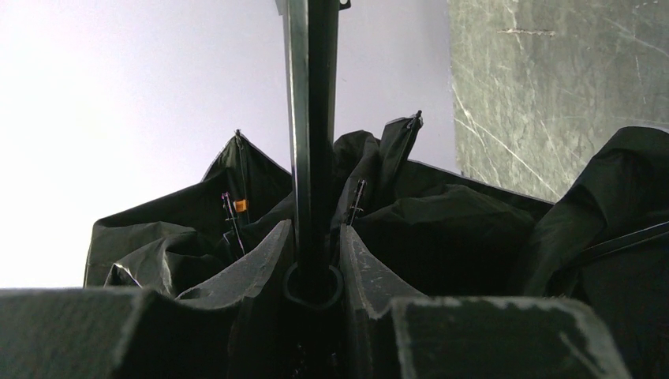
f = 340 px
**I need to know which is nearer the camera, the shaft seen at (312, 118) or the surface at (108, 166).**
shaft seen at (312, 118)

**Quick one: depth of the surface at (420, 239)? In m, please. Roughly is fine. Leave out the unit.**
0.26

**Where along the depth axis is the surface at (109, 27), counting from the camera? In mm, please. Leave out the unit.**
489

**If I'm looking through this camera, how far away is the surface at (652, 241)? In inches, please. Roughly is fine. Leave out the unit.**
10

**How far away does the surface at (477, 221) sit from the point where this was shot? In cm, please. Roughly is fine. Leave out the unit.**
26

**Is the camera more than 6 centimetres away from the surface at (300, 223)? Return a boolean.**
true

